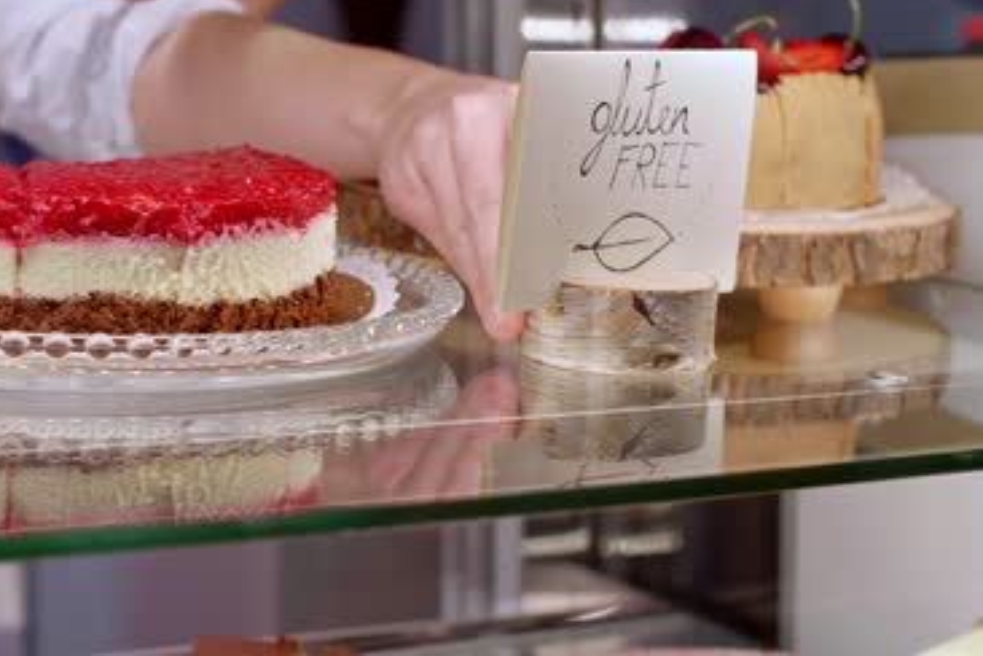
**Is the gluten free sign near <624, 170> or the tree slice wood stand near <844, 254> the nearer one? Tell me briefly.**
I'd say the gluten free sign.

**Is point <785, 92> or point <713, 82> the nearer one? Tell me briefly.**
I'd say point <713, 82>.

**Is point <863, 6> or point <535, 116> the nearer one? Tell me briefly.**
I'd say point <535, 116>.

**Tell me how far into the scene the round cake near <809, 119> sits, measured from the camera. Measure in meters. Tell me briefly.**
Depth: 1.59 meters.

